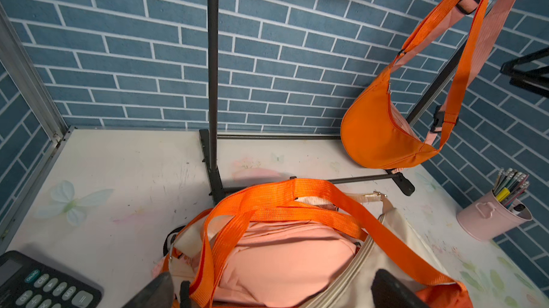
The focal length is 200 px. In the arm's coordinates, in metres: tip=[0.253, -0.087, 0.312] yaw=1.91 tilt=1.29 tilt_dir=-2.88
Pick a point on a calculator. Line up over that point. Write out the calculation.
Calculator: pixel (37, 292)
Spot straight below the gripper: below the picture
Gap right in the picture ≈ -0.264 m
Gap up in the picture ≈ 0.050 m
Picture right, in the arm's axes = (cos(yaw), sin(yaw)) = (cos(1.91), sin(1.91)) = (-0.333, 0.943)
Picture up, in the arm's axes = (-sin(yaw), cos(yaw)) = (-0.943, -0.333)
Move = gap right × picture right + gap up × picture up = -0.264 × (-0.333, 0.943) + 0.050 × (-0.943, -0.333) = (0.041, -0.266) m
Goal = tip + move = (0.253, -0.087) + (0.041, -0.266) = (0.294, -0.353) m
Distance to move = √(0.041² + (-0.266)²) = 0.269 m
Already lined up (within 0.02 m)? 0.269 ≥ 0.02, so no
